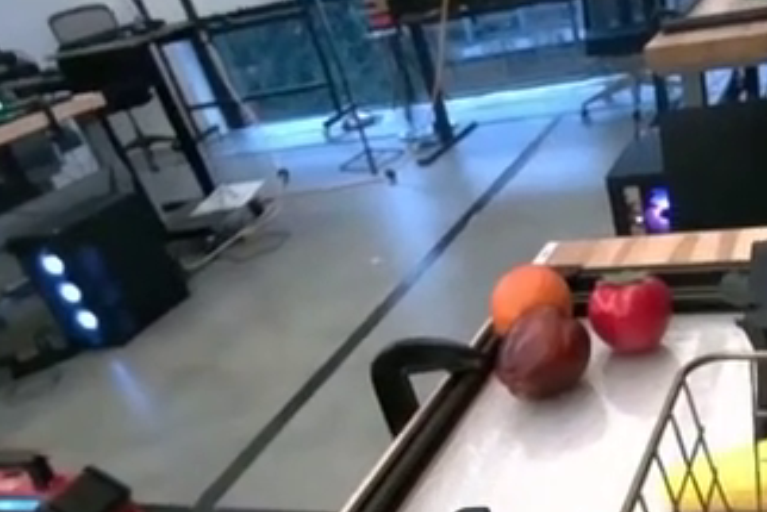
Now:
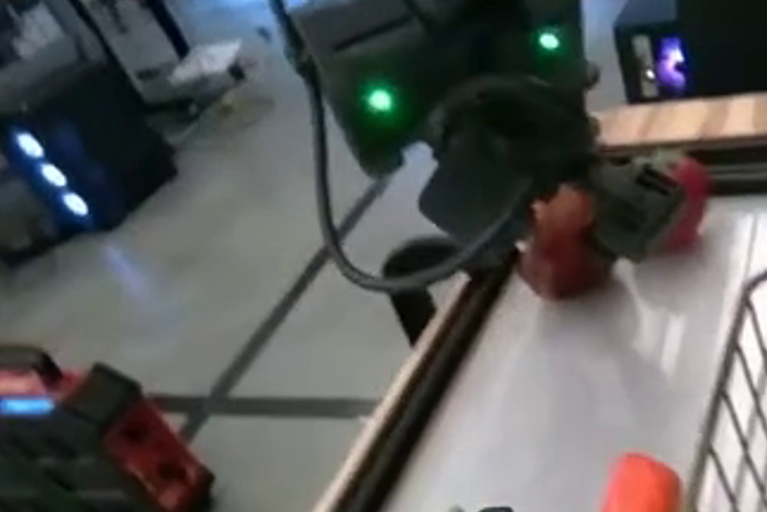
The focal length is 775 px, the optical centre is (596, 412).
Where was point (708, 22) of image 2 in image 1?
[691, 175]
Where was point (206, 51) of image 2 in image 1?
[229, 188]
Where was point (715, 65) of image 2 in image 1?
[697, 211]
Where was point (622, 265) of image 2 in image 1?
[592, 373]
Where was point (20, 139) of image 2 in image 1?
[44, 259]
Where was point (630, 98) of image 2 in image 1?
[616, 236]
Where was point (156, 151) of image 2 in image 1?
[171, 275]
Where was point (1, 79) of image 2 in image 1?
[34, 206]
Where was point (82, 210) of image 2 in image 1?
[92, 326]
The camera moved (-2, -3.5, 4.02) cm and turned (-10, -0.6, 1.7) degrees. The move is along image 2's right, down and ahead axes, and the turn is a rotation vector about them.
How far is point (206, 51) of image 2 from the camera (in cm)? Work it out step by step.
Match in image 1: (229, 188)
Lens distortion: small
Corrected for the turn = (229, 188) rotated by (10, 0.6, -1.7) degrees = (205, 46)
Disparity in y = 46 - 51 = -5 px, too small to triangulate
Estimated depth: about 407.5 cm
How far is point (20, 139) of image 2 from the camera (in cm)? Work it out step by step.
Match in image 1: (44, 259)
Lens distortion: too large to triangulate
Estimated depth: about 277.0 cm
